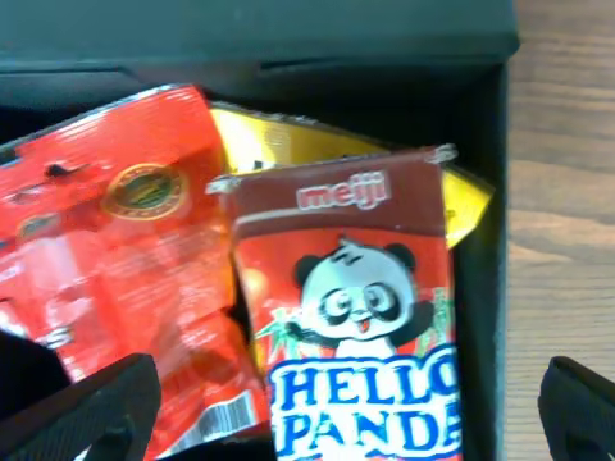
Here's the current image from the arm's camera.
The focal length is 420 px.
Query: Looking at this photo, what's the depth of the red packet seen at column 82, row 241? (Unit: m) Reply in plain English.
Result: Somewhere near 0.135 meters.
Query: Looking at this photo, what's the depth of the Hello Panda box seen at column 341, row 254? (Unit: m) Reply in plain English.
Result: Somewhere near 0.120 meters.
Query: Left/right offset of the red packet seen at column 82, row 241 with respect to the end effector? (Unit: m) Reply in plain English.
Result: 0.085 meters to the left, more or less.
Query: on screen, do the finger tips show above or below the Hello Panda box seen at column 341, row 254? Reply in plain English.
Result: The finger tips appear below the Hello Panda box seen at column 341, row 254 in the picture.
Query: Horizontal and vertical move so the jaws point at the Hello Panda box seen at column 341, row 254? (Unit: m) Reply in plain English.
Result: Correction is 0.001 meters to the left and 0.013 meters up.
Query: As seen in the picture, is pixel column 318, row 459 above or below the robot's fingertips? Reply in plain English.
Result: Pixel column 318, row 459 appears below the robot's fingertips in the picture.
